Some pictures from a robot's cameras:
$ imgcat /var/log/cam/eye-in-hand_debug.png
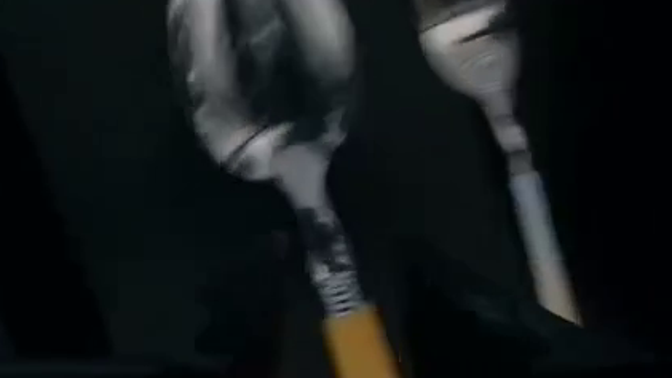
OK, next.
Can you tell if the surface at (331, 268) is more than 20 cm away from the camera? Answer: No
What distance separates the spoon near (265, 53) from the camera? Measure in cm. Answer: 12.3
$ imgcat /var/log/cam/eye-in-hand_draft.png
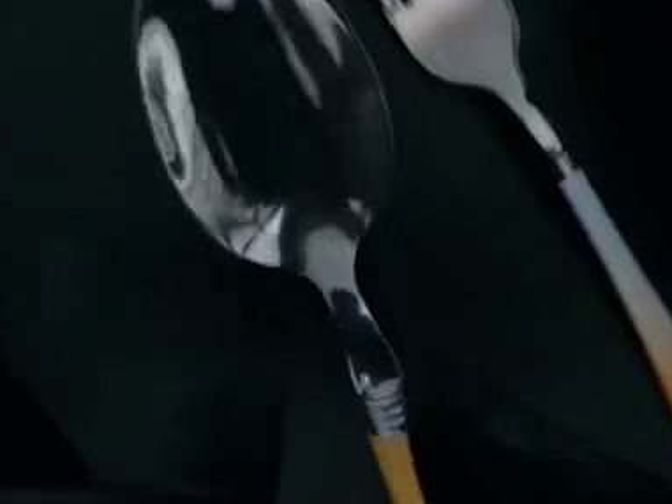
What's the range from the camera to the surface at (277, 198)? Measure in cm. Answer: 11.9
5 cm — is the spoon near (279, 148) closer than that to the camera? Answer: No
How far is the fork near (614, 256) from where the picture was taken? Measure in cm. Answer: 12.8
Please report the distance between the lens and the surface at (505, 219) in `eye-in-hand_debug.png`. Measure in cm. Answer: 14.9
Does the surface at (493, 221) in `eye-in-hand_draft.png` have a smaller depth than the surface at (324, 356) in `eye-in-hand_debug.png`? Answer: Yes
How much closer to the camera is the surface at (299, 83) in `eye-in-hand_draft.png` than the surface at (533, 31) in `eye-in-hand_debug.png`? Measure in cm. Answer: 2.5
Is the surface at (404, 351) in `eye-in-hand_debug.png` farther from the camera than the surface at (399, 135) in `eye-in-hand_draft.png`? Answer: Yes
